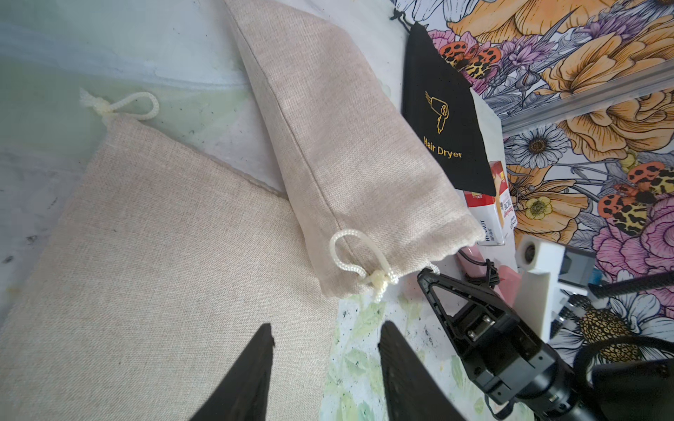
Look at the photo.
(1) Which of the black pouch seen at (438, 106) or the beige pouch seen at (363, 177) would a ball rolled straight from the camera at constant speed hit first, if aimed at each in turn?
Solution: the beige pouch
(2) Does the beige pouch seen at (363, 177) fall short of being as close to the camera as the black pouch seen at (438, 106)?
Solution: no
